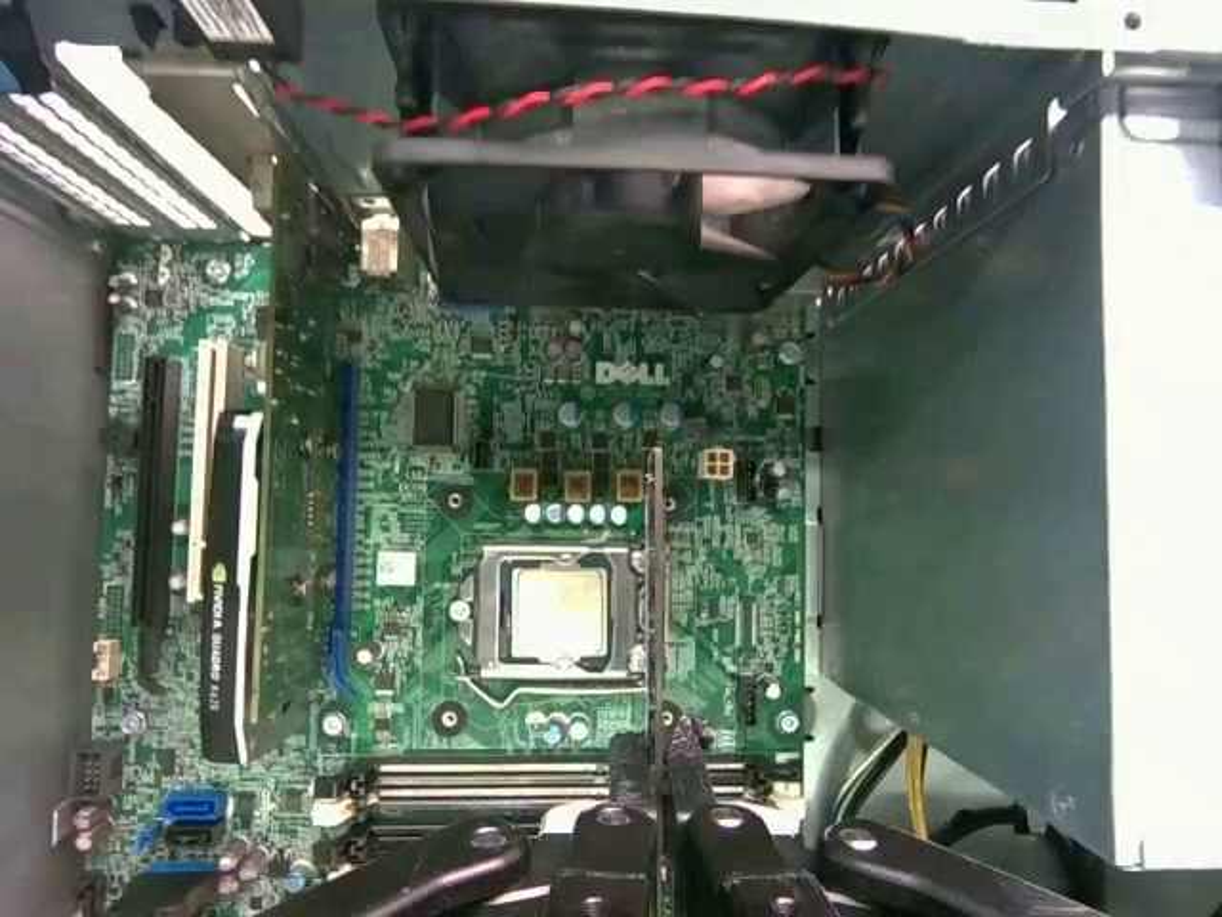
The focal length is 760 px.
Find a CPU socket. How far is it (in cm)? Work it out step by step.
Location: (558, 606)
Endpoints: (552, 547), (552, 681)
Span in the image = 681 - 547 = 134 px
Physical span ≈ 4.6 cm
Depth = focal length * physical span / span in the image = 760 * 4.6 / 134 = 26.1 cm
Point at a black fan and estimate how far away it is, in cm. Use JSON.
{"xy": [652, 201], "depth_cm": 15.9}
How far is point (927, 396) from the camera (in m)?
0.202
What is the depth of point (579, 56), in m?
0.124
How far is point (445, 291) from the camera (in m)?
0.200
